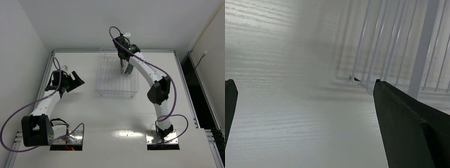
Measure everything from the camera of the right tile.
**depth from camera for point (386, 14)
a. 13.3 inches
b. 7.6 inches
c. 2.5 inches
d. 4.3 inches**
a. 13.3 inches

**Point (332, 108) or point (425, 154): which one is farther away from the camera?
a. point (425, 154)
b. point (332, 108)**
b. point (332, 108)

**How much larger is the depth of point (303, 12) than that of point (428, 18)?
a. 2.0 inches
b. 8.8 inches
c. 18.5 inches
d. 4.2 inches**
a. 2.0 inches

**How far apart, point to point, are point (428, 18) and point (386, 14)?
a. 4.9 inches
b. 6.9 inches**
a. 4.9 inches

